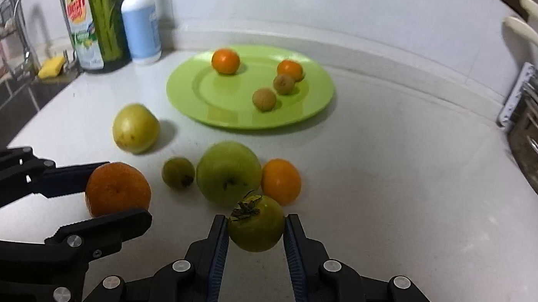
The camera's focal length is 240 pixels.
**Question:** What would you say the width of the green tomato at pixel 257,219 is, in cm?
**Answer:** 2.6 cm

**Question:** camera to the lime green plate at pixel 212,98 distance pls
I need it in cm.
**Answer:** 28.6 cm

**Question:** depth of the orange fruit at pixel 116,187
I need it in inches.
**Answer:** 4.3 in

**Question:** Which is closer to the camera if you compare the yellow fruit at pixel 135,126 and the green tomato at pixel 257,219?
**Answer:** The green tomato

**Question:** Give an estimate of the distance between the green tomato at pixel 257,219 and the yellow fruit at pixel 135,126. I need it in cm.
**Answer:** 15.4 cm

